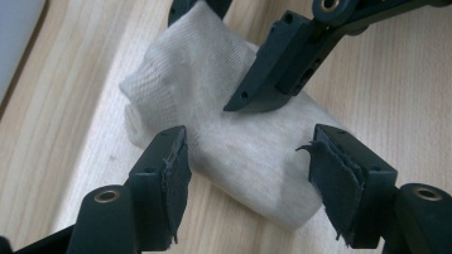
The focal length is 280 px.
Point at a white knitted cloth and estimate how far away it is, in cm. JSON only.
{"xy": [179, 87], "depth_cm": 9.0}
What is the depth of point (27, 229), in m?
0.123
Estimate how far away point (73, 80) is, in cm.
14.1
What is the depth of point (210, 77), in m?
0.098
